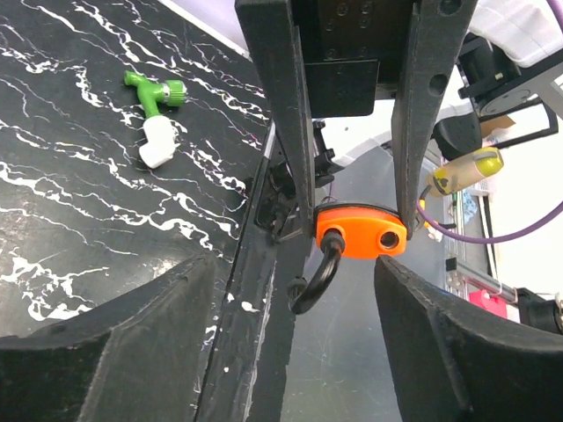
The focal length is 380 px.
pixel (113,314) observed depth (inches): 3.3
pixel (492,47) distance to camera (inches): 16.9
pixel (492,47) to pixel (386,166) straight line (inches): 17.9
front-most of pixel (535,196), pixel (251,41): pixel (251,41)
